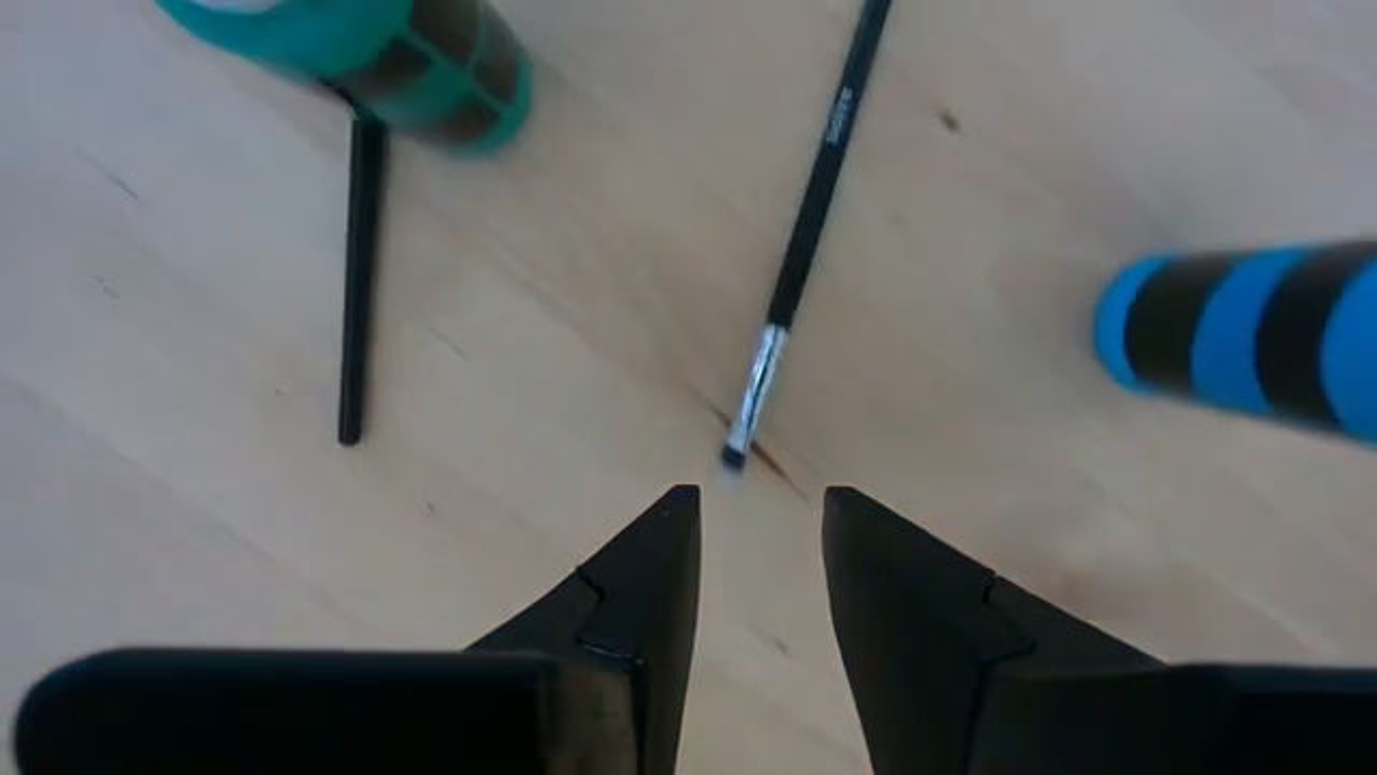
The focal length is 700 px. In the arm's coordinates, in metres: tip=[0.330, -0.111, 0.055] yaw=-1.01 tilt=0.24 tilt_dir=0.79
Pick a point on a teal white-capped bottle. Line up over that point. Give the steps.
Teal white-capped bottle: pixel (422, 57)
Where the gripper would land: (751, 445)
Gap right in the picture ≈ -0.054 m
Gap up in the picture ≈ 0.073 m
Picture right, in the arm's axes = (cos(yaw), sin(yaw)) = (cos(-1.01), sin(-1.01)) = (0.532, -0.847)
Picture up, in the arm's axes = (-sin(yaw), cos(yaw)) = (0.847, 0.532)
Move = gap right × picture right + gap up × picture up = -0.054 × (0.532, -0.847) + 0.073 × (0.847, 0.532) = (0.033, 0.085) m
Goal = tip + move = (0.330, -0.111) + (0.033, 0.085) = (0.363, -0.026) m
Length of the move = √(0.033² + 0.085²) = 0.091 m
Lined up before the move (within 0.02 m)? 0.091 ≥ 0.02, so no
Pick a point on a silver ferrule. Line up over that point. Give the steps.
Silver ferrule: pixel (771, 341)
Where the gripper would land: (751, 445)
Gap right in the picture ≈ 0.004 m
Gap up in the picture ≈ 0.026 m
Picture right, in the arm's axes = (cos(yaw), sin(yaw)) = (cos(-1.01), sin(-1.01)) = (0.532, -0.847)
Picture up, in the arm's axes = (-sin(yaw), cos(yaw)) = (0.847, 0.532)
Move = gap right × picture right + gap up × picture up = 0.004 × (0.532, -0.847) + 0.026 × (0.847, 0.532) = (0.024, 0.010) m
Goal = tip + move = (0.330, -0.111) + (0.024, 0.010) = (0.354, -0.101) m
Length of the move = √(0.024² + 0.010²) = 0.026 m
Lined up before the move (within 0.02 m)? 0.026 ≥ 0.02, so no
